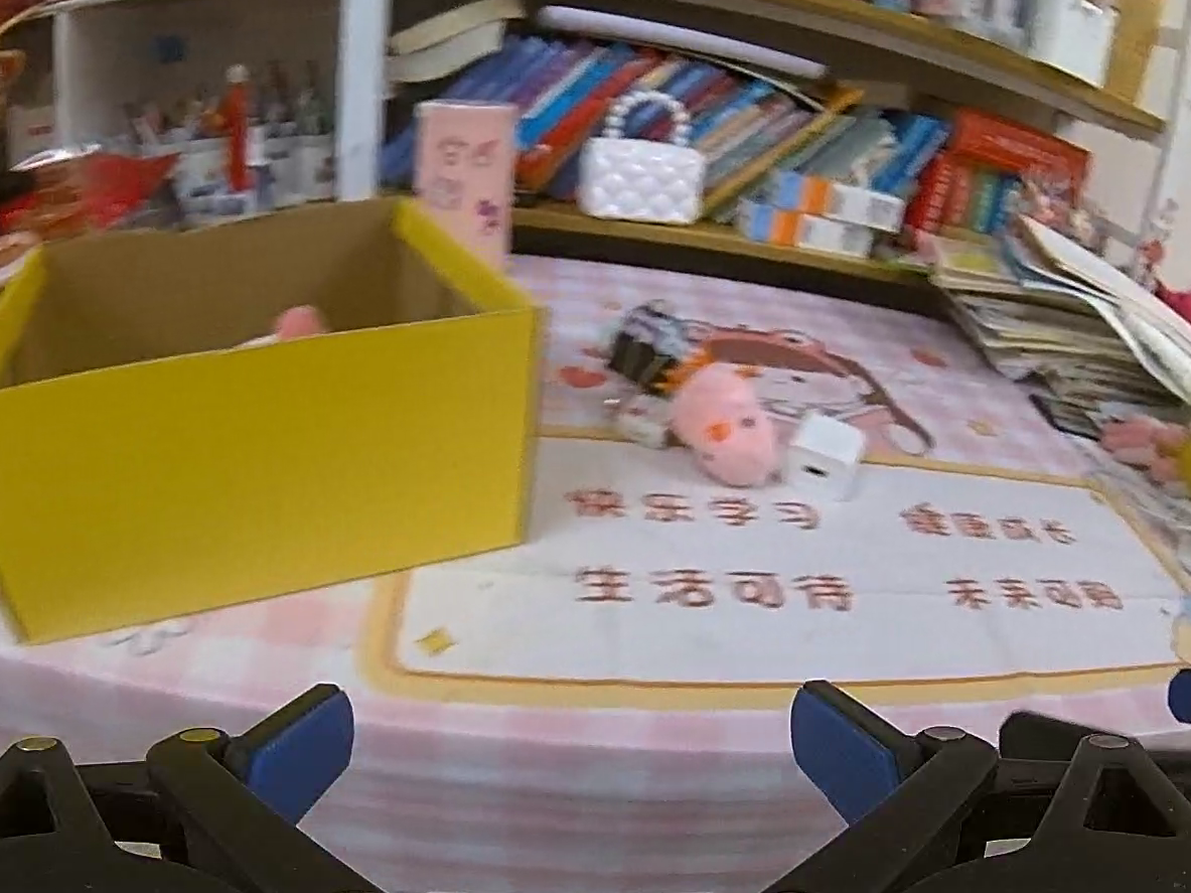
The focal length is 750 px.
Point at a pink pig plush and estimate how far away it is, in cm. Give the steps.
Position in the image: (720, 418)
Opposite edges: (689, 378), (768, 478)
Apparent size = sqrt((768 - 689)^2 + (478 - 378)^2) = 127 px
True size ≈ 7.3 cm
Depth = focal length * true size / apparent size = 750 * 7.3 / 127 = 43.1 cm
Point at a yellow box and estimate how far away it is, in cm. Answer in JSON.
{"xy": [138, 472], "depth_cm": 24.3}
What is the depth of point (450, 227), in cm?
62.3
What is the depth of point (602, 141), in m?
0.699
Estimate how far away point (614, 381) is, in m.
0.516
